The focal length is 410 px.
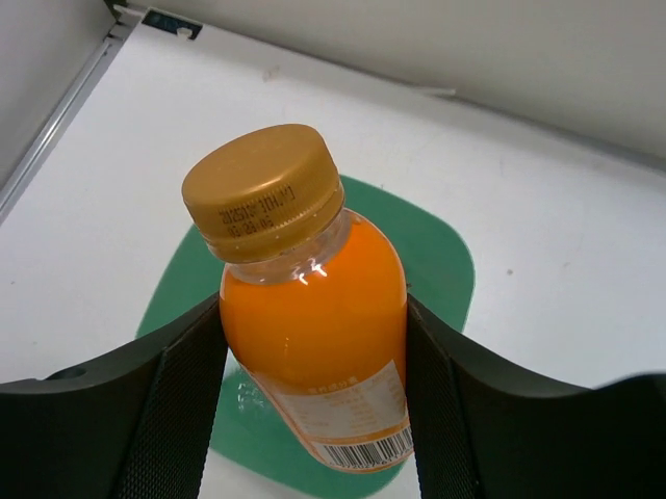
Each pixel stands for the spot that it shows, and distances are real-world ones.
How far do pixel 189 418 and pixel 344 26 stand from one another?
1.974 ft

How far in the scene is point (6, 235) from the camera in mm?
605

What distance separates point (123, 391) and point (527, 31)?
55.9 cm

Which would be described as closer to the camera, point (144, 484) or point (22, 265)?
point (144, 484)

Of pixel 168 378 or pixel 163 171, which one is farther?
pixel 163 171

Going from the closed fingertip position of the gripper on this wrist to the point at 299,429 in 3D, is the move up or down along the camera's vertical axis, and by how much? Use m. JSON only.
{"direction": "down", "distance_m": 0.045}

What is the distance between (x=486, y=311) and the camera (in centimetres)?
51.9

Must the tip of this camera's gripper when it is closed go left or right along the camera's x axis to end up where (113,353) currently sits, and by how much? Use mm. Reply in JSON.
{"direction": "left", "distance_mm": 43}

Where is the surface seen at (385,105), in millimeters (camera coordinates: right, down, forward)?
(79, -228, 615)

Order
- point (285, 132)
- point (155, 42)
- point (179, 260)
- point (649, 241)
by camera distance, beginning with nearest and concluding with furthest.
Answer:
point (285, 132), point (179, 260), point (649, 241), point (155, 42)

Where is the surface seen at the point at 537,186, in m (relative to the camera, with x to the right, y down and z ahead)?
(0.283, -0.096, 0.562)

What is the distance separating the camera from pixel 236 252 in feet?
0.341

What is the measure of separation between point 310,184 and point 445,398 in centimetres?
5.8

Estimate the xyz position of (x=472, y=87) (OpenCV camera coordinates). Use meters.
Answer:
(0.203, -0.245, 0.589)

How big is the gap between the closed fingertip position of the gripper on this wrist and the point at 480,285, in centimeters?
42.9

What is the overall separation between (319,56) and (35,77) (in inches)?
18.29

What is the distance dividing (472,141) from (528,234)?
0.509 feet

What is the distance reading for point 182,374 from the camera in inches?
3.99

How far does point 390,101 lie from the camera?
0.617m

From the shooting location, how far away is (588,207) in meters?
0.548

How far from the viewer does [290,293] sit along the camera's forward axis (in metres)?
0.110

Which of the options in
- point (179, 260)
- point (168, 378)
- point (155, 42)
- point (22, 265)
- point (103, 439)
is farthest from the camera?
point (155, 42)

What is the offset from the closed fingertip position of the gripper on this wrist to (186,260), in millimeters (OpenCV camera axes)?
(-105, -13, 159)

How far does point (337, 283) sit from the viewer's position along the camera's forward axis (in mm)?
111

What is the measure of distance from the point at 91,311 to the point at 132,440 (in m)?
0.570

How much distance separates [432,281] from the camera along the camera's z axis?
0.302 m

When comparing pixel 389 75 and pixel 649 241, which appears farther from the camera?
pixel 389 75
